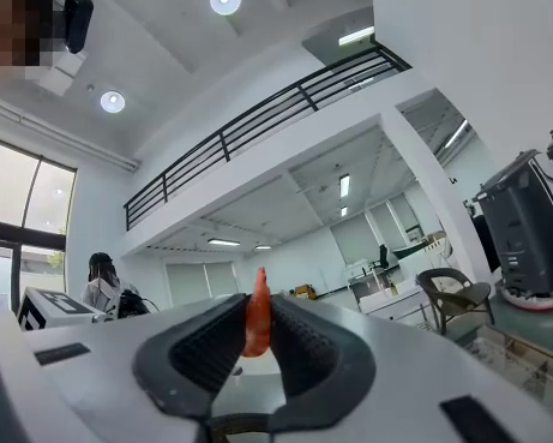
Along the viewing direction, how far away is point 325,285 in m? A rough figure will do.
Approximately 6.1 meters
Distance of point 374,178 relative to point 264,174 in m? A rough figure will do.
Approximately 3.4 meters
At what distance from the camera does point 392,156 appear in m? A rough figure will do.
Approximately 3.5 meters
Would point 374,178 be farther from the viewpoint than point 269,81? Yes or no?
Yes
